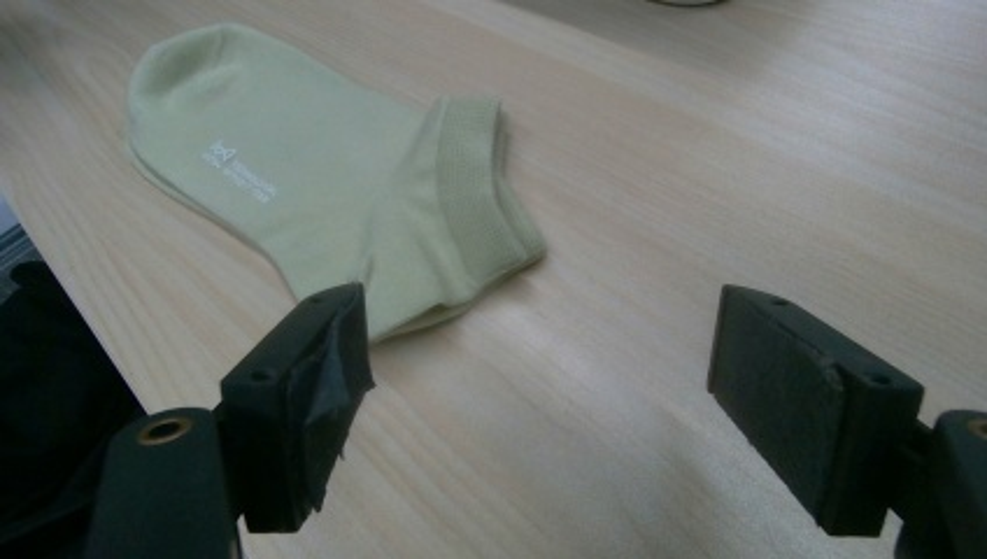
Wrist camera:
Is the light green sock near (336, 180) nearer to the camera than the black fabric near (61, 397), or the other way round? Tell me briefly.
The light green sock is nearer.
